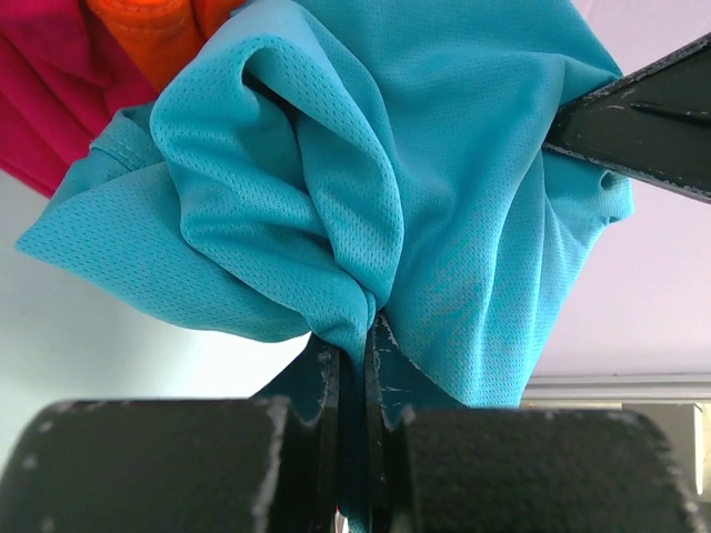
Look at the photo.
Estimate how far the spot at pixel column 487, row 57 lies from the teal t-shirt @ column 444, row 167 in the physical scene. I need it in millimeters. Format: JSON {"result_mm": 46}
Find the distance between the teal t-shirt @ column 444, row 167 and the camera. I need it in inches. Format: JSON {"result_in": 5.6}
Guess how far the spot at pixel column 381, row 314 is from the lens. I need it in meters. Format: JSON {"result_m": 0.129}
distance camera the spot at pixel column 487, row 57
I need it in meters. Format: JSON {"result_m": 0.151}
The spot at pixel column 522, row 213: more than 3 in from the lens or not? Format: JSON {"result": true}
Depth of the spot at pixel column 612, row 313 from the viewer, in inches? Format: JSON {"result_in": 24.0}
